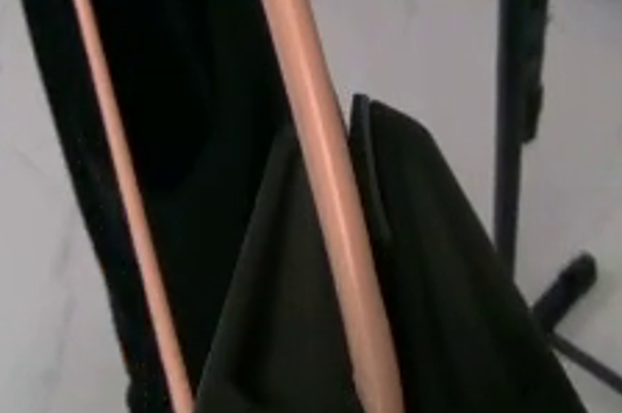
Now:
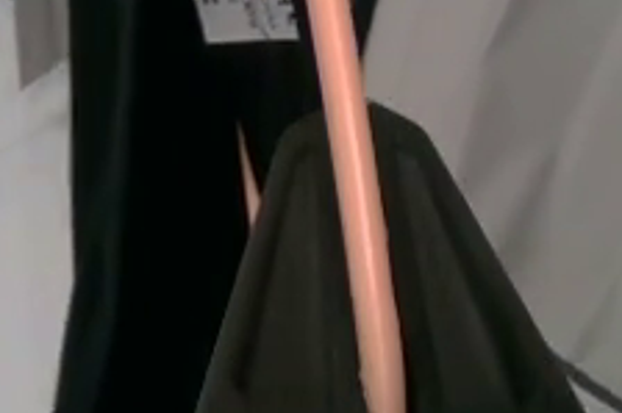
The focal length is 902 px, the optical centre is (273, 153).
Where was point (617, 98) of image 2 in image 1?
out of view
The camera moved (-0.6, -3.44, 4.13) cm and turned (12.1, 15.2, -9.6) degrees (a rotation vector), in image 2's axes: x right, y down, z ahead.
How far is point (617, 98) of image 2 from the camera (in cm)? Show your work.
In image 1: out of view, so can't triangulate
Estimated depth ≈ 128.2 cm
